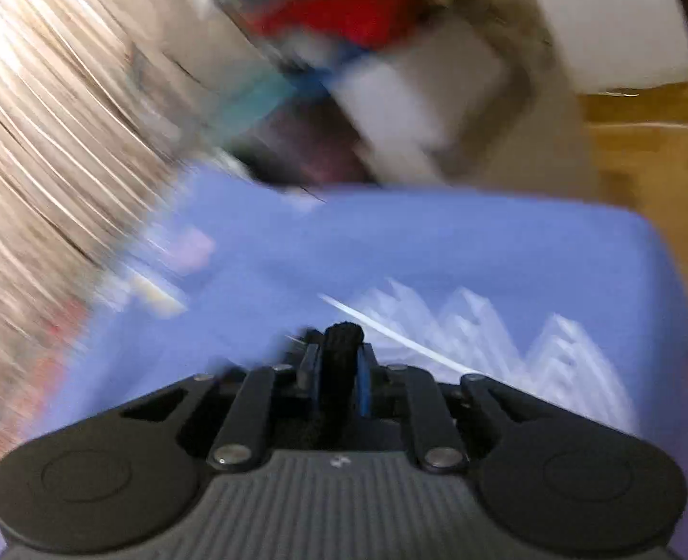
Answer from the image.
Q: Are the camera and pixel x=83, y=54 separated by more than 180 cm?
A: No.
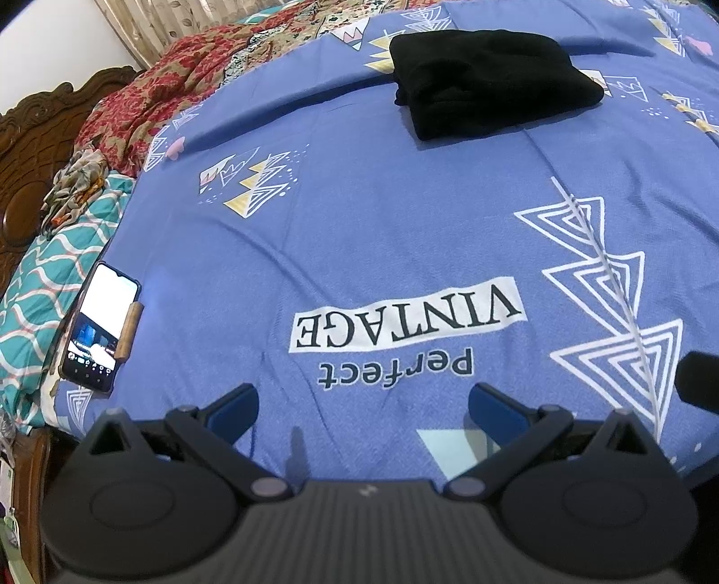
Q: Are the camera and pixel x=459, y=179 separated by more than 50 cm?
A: No.
